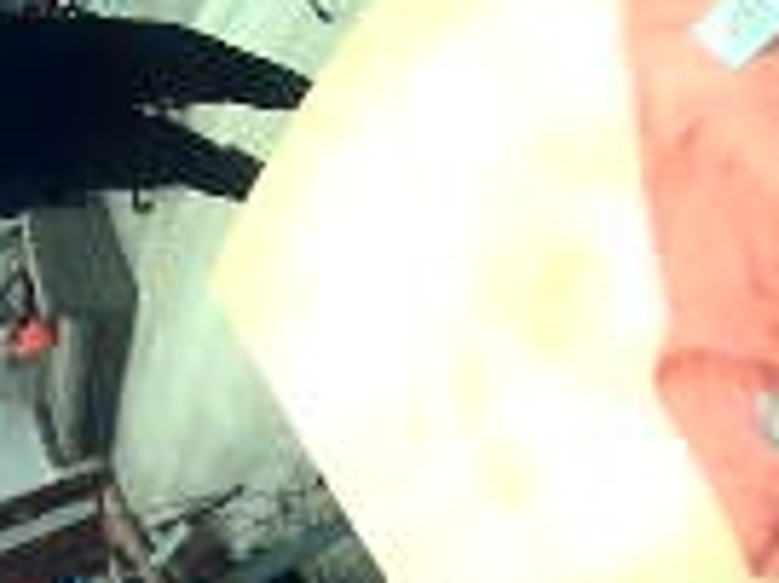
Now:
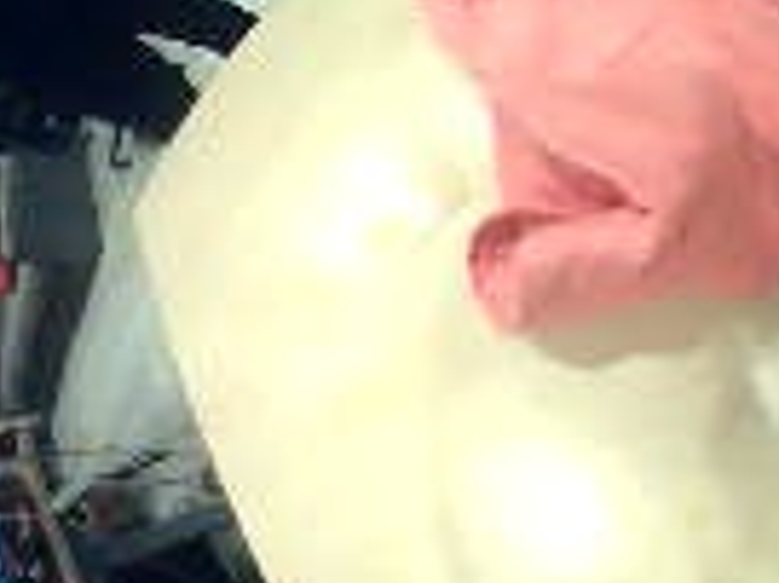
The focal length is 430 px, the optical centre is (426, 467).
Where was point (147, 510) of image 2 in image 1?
[227, 547]
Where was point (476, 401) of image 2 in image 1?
[645, 467]
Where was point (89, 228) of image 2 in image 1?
[121, 272]
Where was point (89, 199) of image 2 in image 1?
[115, 243]
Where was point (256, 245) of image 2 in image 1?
[382, 320]
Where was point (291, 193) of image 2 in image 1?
[416, 267]
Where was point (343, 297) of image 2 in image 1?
[495, 373]
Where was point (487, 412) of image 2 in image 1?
[656, 477]
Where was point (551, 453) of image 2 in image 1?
[716, 508]
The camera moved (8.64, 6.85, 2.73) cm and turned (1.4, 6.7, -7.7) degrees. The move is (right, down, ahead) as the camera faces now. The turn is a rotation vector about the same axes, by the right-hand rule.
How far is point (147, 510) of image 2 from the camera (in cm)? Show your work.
Same point in image 1: (227, 547)
Lens distortion: too large to triangulate
Depth ≈ 212.0 cm
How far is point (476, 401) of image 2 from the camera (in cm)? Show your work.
Same point in image 1: (645, 467)
Lens distortion: too large to triangulate
Depth ≈ 27.4 cm
